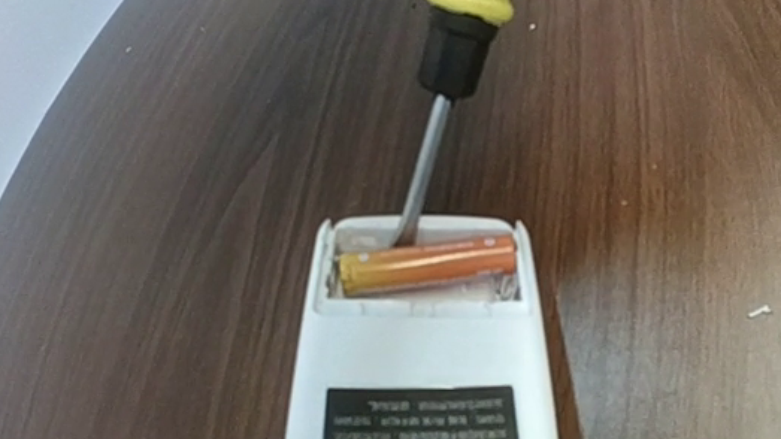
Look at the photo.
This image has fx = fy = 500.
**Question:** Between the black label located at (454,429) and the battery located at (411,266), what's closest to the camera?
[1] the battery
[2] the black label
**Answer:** 2

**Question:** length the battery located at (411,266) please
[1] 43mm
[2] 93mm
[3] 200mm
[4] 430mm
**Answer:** 1

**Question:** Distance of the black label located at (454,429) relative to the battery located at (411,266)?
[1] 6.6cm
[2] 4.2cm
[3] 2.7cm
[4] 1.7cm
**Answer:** 2

